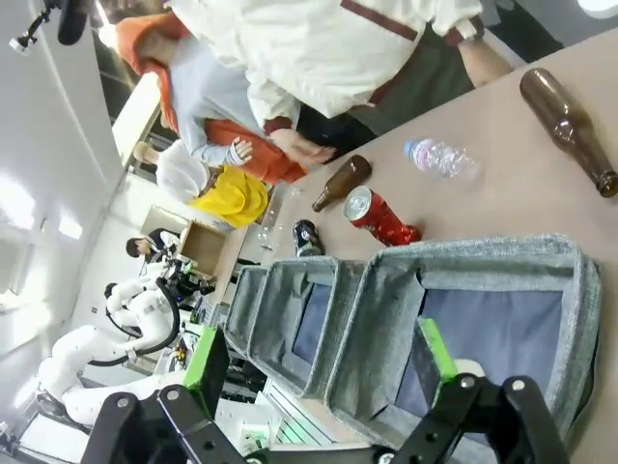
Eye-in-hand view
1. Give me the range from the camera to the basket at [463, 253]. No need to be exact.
32 centimetres
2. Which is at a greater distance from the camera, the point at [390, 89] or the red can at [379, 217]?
the point at [390, 89]
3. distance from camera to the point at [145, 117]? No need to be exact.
399 centimetres
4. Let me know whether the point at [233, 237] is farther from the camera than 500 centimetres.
no
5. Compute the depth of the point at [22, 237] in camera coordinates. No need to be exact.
248 centimetres
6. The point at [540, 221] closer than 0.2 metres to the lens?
no
